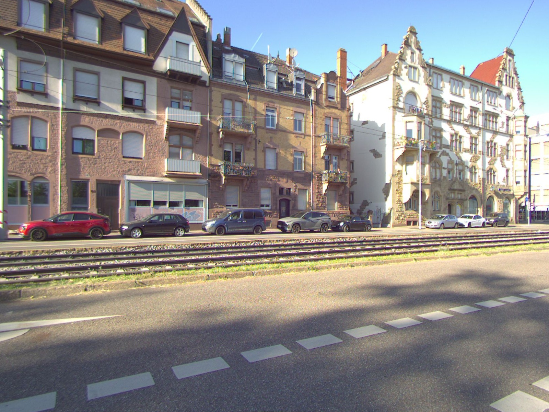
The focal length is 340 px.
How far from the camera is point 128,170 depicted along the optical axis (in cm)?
2392

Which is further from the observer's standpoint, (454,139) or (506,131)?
(506,131)

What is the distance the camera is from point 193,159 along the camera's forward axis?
25517 millimetres

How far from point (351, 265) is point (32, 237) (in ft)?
56.3

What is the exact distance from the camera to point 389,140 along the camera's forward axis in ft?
121

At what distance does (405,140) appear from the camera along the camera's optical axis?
119 feet

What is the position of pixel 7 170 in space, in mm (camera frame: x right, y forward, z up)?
(-16247, 20544, 2078)

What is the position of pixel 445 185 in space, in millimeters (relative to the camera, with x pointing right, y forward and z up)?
(21328, 42167, 2481)

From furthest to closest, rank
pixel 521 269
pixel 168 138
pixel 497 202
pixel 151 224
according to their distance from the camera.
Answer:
pixel 497 202 > pixel 168 138 > pixel 151 224 > pixel 521 269

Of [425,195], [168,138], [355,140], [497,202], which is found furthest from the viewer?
[497,202]

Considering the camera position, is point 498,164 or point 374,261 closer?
point 374,261

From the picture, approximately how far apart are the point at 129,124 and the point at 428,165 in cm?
3303

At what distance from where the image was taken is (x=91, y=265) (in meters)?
9.05

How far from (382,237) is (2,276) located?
656 inches

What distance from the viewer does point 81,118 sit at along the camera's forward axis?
2250 centimetres

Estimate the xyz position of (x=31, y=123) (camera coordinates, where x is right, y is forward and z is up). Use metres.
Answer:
(-15.30, 21.32, 4.96)

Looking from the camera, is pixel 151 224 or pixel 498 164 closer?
pixel 151 224

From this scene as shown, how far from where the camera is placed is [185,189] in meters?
26.0

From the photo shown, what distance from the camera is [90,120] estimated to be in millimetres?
22798

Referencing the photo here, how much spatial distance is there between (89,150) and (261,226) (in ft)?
42.1

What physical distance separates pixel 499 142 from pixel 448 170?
40.5ft

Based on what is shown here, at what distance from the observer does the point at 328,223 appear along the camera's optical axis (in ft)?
88.4

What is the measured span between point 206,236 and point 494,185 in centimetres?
4582
